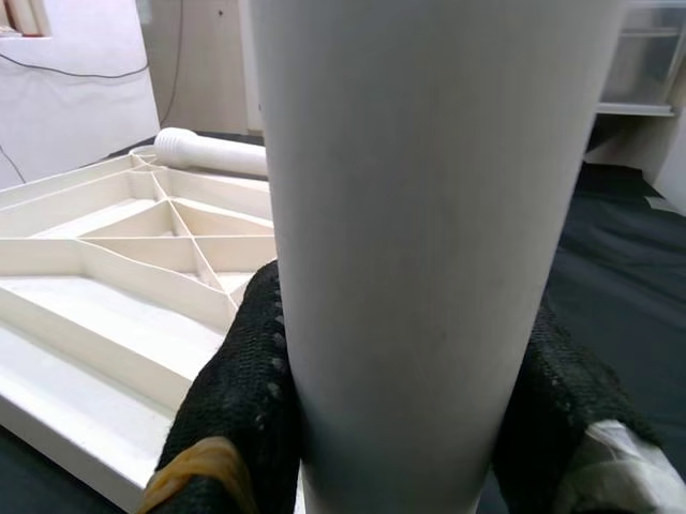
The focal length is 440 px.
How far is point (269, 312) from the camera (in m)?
0.069
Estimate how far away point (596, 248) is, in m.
0.453
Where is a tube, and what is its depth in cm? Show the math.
Pixel: (182, 149)
Edges: (209, 168), (213, 138)
Size in the image = √((213 − 209)² + (168 − 138)²) = 30 px
Real size ≈ 3.7 cm
Distance from the camera = focal length × real size / size in the image = 440 × 3.7 / 30 = 54.3 cm
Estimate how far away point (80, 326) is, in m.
0.257
